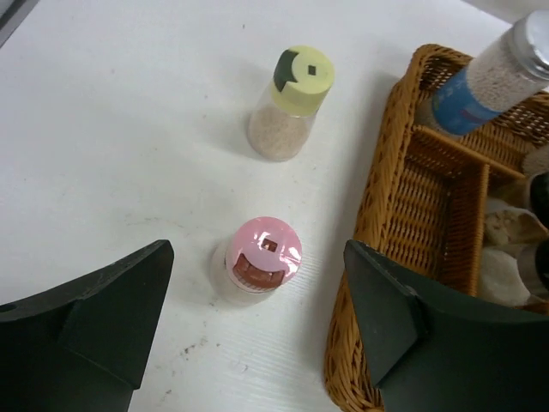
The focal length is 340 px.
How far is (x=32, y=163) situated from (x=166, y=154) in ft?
0.393

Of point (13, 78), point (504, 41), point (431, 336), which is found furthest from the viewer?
point (13, 78)

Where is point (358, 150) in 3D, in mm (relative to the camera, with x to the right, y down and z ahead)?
(104, -69, 383)

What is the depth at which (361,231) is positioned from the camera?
1.064ft

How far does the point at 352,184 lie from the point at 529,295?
18.6 centimetres

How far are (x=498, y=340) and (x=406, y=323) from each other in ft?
0.113

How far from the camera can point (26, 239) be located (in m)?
0.284

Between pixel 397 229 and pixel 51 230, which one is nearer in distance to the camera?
pixel 51 230

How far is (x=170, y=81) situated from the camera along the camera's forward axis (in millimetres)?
357

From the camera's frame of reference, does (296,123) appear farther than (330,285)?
No

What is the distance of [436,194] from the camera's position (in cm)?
38.0

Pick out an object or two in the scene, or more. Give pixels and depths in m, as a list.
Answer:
- yellow-topped shaker (292, 103): 0.271 m
- pink-topped shaker (264, 257): 0.211 m
- table (103, 129): 0.326 m
- wicker tray (377, 197): 0.301 m

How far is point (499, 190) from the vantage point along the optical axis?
0.334 m

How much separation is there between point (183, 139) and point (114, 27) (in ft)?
0.504

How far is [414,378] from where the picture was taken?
7.8 centimetres

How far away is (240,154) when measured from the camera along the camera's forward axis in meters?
0.349

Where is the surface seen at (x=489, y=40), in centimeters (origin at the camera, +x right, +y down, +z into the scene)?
(32.9, -25.3, 49.3)

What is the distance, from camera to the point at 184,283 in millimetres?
300
